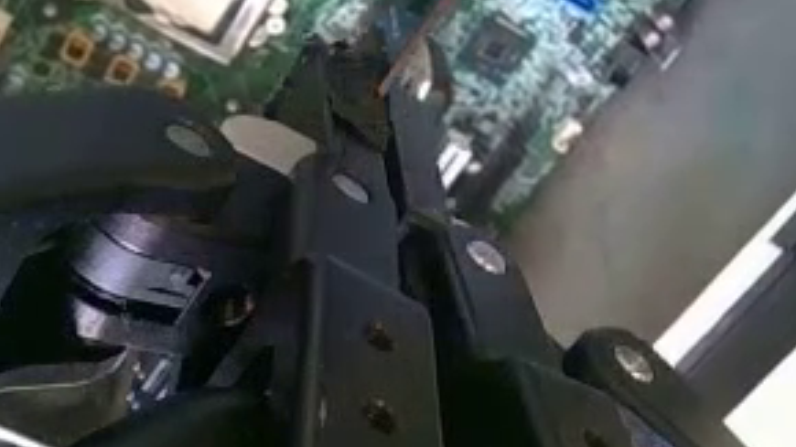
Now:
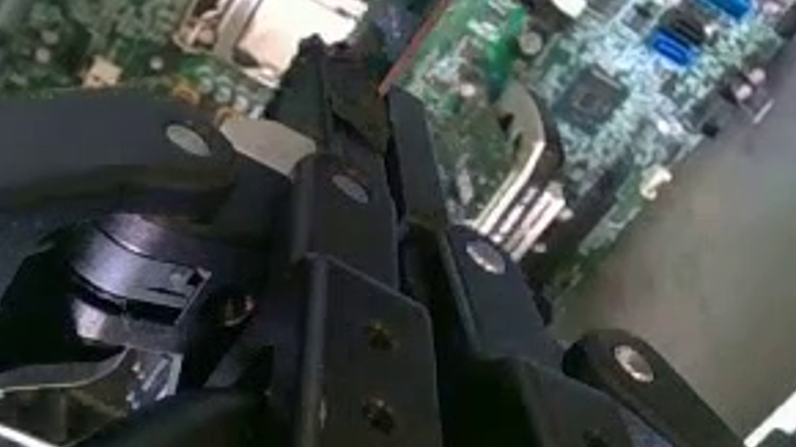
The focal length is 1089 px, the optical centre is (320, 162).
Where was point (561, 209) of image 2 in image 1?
[468, 162]
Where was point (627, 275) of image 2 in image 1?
[538, 231]
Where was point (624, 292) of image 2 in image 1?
[535, 247]
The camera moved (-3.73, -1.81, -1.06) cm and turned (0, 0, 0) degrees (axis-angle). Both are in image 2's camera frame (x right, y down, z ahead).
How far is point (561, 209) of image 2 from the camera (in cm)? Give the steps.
In image 1: (468, 162)
Lens distortion: small
With the camera's turn undone = (468, 162) rotated by (0, 0, 0) degrees = (468, 162)
Shift in x = 468 - 561 = -93 px
Pixels from centre = 468 - 320 = 148 px
Depth = (focal length * move right - pixels from centre * move ahead) / shift = (1089 * (-3.73) - 148 * (-1.06)) / (-93) = (-4061.97 - (-156.88)) / (-93) = -3905.09 / (-93) = 42.0 cm
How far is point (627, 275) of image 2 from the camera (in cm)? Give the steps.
In image 1: (538, 231)
Lens distortion: small
With the camera's turn undone = (538, 231) rotated by (0, 0, 0) degrees = (538, 231)
Shift in x = 538 - 627 = -89 px
Pixels from centre = 538 - 320 = 218 px
Depth = (focal length * move right - pixels from centre * move ahead) / shift = (1089 * (-3.73) - 218 * (-1.06)) / (-89) = (-4061.97 - (-231.08)) / (-89) = -3830.89 / (-89) = 43.0 cm
